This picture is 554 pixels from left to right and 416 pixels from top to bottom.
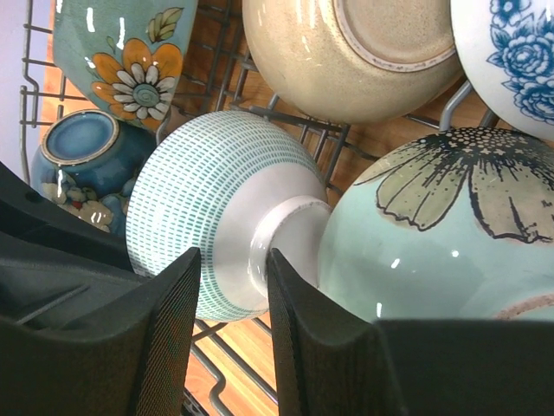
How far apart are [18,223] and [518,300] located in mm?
201

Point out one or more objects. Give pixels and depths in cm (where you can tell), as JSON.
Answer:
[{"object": "dark flower", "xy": [477, 206]}, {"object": "speckled tan bowl", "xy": [343, 52], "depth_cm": 13.9}]

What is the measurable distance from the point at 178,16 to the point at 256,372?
0.843 feet

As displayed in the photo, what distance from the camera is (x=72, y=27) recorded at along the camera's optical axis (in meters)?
0.21

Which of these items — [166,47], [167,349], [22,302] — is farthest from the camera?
[166,47]

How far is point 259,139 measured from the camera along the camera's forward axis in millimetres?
168

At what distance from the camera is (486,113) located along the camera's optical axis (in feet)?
0.63

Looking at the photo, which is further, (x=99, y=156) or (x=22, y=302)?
(x=99, y=156)

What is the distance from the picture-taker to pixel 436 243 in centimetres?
12.9

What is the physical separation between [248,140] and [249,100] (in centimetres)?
14.0

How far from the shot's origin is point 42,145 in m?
0.26

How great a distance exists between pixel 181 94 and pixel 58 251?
19.6 cm

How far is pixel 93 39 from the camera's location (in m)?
0.21

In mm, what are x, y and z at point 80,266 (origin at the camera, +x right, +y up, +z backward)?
(-86, -26, -156)

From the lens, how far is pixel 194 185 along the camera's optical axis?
151 millimetres

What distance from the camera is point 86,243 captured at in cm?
16.9

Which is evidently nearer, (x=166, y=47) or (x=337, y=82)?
(x=337, y=82)

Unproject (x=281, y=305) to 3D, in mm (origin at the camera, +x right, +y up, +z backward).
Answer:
(1, -23, -88)
